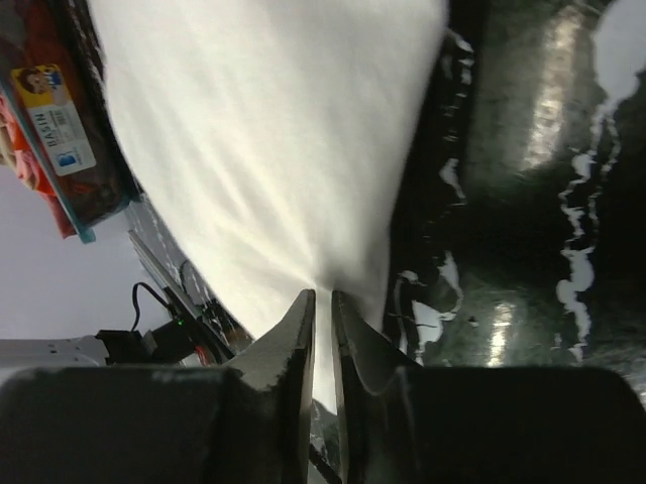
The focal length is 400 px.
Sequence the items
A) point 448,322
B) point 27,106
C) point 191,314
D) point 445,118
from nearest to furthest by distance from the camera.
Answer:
point 445,118
point 448,322
point 27,106
point 191,314

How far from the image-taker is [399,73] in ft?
0.334

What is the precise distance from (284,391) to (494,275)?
7.9cm

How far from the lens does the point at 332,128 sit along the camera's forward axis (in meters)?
0.119

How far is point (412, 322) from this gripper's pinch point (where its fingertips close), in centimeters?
3.9

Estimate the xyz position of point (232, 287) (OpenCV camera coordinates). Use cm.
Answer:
(-4.7, 2.1, 19.9)

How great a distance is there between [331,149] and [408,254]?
0.048m

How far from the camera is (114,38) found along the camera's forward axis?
0.209 m

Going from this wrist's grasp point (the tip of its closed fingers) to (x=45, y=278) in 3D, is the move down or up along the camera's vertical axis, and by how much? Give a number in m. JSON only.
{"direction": "down", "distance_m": 0.044}

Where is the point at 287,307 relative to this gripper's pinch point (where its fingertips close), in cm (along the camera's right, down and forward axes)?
(-1.6, 0.7, 2.4)

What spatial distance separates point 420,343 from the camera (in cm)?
16.2

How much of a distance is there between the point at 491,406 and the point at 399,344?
5.79 inches

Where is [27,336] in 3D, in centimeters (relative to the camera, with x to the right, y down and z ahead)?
(-60.0, 18.1, 78.3)

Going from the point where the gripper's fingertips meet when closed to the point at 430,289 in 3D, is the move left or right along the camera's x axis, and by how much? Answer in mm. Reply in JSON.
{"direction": "right", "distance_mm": 39}

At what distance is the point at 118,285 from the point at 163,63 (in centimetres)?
80.5

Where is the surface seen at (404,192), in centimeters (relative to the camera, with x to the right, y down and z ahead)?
(2.6, -1.8, 13.2)

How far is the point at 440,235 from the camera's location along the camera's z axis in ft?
0.417

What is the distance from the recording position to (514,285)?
0.113 m

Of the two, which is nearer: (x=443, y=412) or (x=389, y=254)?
(x=443, y=412)

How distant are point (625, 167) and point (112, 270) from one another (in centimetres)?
92.1

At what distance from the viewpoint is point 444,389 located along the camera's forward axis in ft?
0.109

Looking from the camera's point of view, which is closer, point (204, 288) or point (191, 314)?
point (204, 288)

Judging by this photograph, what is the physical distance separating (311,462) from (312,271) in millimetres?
334

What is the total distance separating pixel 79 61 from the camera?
1.489 ft

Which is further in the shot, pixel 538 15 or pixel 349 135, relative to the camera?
pixel 349 135

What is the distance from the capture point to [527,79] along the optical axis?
86 mm

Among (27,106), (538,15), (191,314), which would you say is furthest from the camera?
(191,314)
